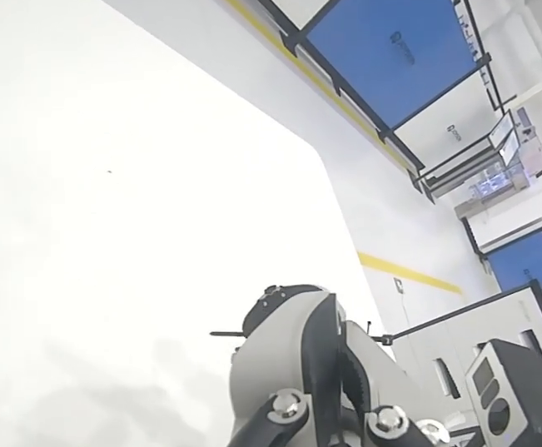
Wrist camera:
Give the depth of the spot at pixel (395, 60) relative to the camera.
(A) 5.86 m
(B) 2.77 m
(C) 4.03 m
B
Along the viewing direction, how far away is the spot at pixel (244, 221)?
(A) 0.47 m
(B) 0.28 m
A
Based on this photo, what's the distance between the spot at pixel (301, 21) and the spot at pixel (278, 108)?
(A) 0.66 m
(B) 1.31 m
A
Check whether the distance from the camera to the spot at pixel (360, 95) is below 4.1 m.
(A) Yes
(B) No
A
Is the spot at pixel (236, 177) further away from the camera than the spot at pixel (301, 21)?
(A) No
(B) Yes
A
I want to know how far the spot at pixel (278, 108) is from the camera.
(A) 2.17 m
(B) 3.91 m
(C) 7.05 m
A
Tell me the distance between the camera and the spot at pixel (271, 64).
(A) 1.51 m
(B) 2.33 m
B
